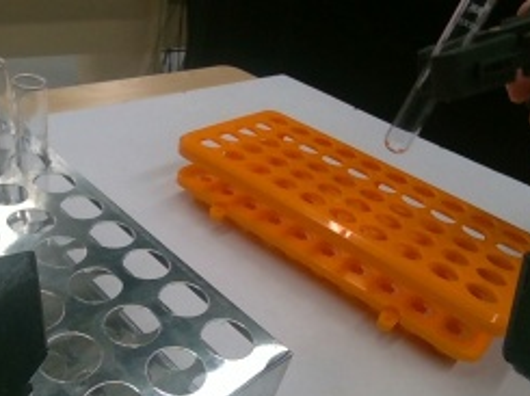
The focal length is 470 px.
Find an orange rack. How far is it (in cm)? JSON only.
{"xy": [414, 252], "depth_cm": 28.2}
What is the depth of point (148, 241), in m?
0.20
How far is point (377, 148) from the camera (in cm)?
51.9
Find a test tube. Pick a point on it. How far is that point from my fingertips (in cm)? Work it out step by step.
Where the fingertips would meet: pixel (266, 267), depth: about 11.2 cm
Test tube: pixel (29, 83), depth: about 20.9 cm
Ahead = object depth - fingertip depth = 20.9 - 11.2 = 9.7 cm
Right of the fingertips: about -9.7 cm
Down from the fingertips: about -8.1 cm
Distance = sqrt(ahead^2 + right^2 + down^2) = sqrt(9.7^2 + (-9.7)^2 + (-8.1)^2) = 15.9 cm
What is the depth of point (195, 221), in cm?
34.6
